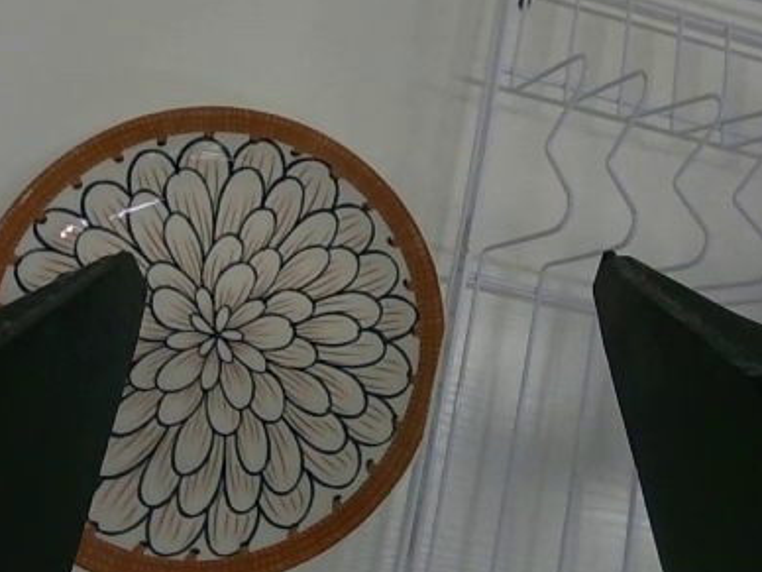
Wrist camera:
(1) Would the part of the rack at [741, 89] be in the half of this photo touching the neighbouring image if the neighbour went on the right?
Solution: Yes
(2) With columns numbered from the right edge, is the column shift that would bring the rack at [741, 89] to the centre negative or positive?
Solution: Positive
